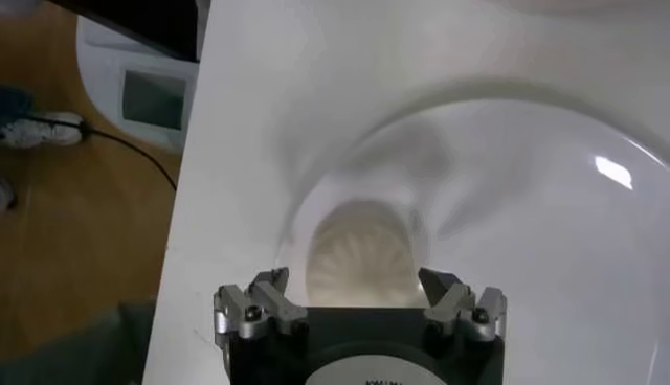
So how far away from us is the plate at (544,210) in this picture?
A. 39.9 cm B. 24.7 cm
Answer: B
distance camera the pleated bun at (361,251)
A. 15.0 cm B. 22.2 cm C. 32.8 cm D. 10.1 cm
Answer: B
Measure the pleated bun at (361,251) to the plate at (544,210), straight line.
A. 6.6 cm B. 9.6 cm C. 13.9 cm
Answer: C
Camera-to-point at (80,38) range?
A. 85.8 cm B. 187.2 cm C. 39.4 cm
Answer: A
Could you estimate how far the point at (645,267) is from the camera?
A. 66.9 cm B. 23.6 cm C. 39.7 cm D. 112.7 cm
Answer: B
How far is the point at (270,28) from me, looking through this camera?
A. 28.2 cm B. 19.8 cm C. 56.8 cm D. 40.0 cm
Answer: A
